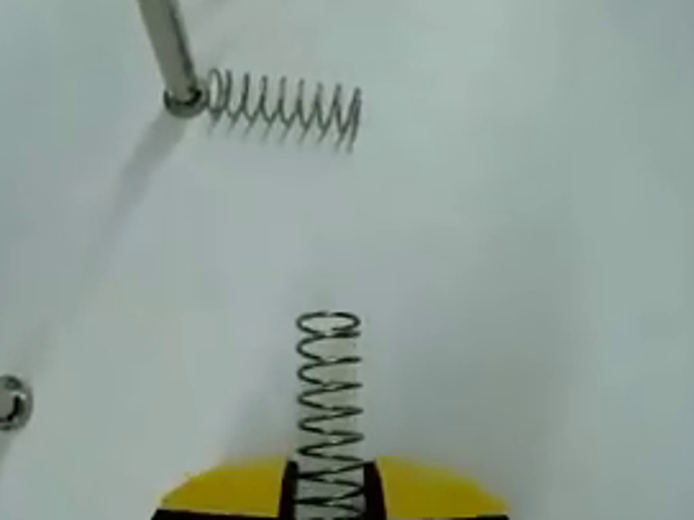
Prompt: Give me the depth of the spot at pixel x=603, y=395. I need it in cm.
Response: 14.7

Prompt: From the camera's point of view, how much farther is the spot at pixel x=334, y=149 than the spot at pixel x=403, y=495? I need it in cm.
Response: 8.4

Prompt: Which is the closer of the two, the spot at pixel x=580, y=334 or the spot at pixel x=546, y=101?
Response: spot at pixel x=580, y=334

Prompt: If you measured straight from the spot at pixel x=403, y=495 to the spot at pixel x=177, y=431 with a ruler, what would you get? I need it in cm.
Response: 7.5

Prompt: Let me know whether the spot at pixel x=485, y=426 is farther from the camera than 30 centimetres. (yes/no)
Response: no

Prompt: dist the spot at pixel x=546, y=101 to the spot at pixel x=603, y=395? I need it in cm.
Response: 10.8

